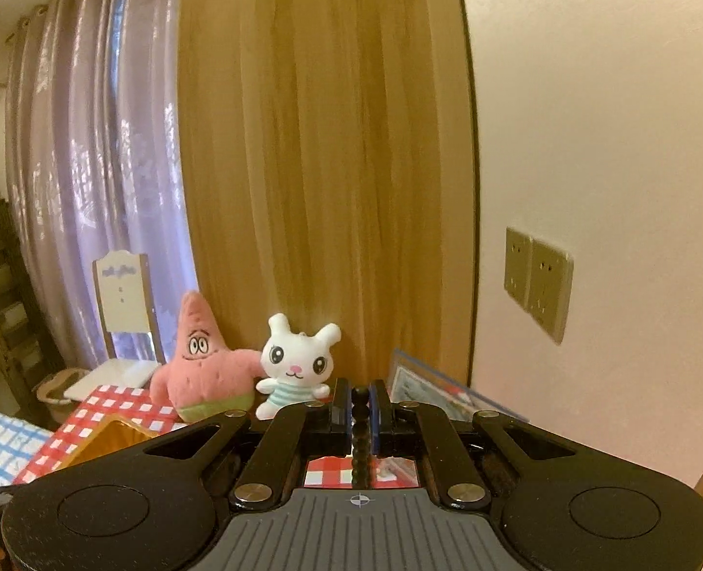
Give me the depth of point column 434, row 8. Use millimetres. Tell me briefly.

Along the camera's viewing axis, point column 434, row 8 is 462 millimetres out.

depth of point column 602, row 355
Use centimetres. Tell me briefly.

The z-distance from the camera to point column 602, row 355 is 23.5 centimetres.

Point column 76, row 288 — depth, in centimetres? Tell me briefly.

The depth of point column 76, row 288 is 153.7 centimetres.

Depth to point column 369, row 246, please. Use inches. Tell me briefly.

Relative to the camera, point column 369, row 246 sits at a depth of 23.4 inches.

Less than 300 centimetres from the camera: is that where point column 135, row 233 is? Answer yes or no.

Yes.

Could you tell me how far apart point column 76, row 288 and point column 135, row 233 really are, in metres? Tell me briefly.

Between point column 76, row 288 and point column 135, row 233, the distance is 0.544 metres.

